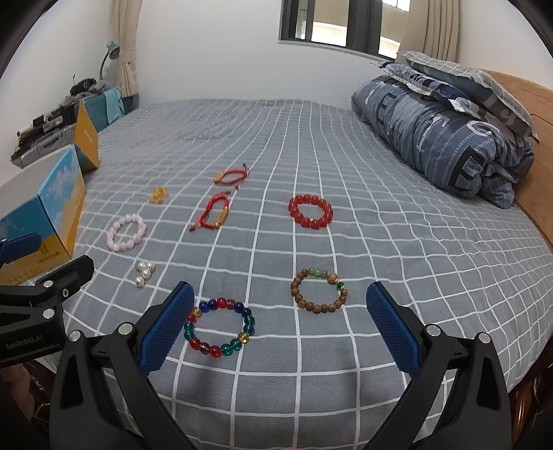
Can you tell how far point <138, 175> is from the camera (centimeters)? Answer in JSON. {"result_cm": 40.0}
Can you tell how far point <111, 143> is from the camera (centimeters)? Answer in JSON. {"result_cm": 64.9}
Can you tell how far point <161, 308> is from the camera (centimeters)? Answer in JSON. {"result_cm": 7.8}
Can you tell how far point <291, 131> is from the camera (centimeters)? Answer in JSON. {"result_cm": 77.3}
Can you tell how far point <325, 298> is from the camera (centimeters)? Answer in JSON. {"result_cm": 21.0}
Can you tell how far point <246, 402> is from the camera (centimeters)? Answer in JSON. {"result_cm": 11.8}
